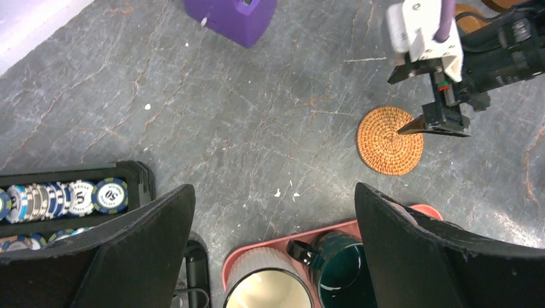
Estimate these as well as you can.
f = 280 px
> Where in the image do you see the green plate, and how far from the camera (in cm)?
I can't find the green plate in this picture.
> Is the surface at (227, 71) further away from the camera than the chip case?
Yes
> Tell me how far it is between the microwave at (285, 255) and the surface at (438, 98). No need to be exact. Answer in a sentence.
The camera can't see the microwave from here.
